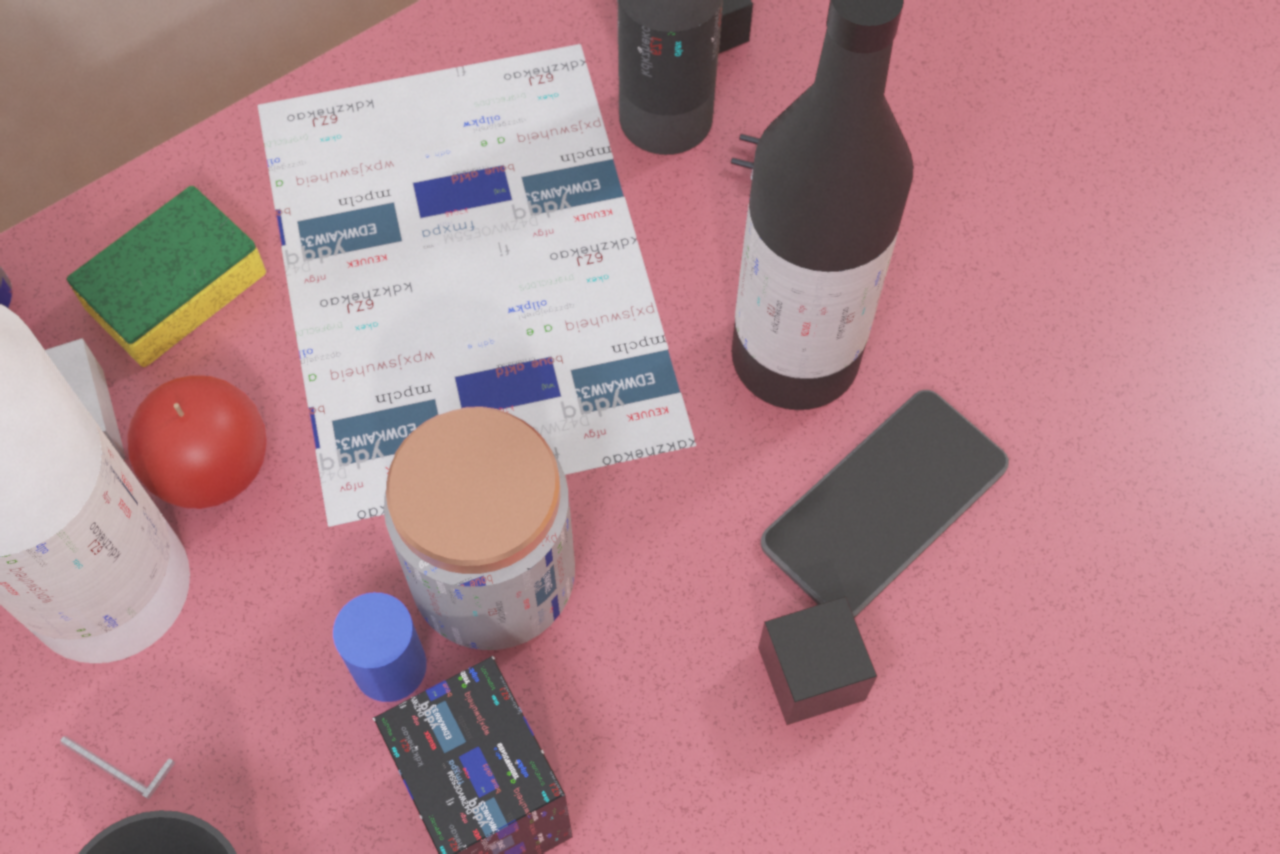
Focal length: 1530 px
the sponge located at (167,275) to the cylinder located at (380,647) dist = 272mm
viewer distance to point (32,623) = 757mm
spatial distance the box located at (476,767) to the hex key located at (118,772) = 215mm
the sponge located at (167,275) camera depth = 876mm
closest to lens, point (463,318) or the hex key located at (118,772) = the hex key located at (118,772)
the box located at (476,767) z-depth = 688mm
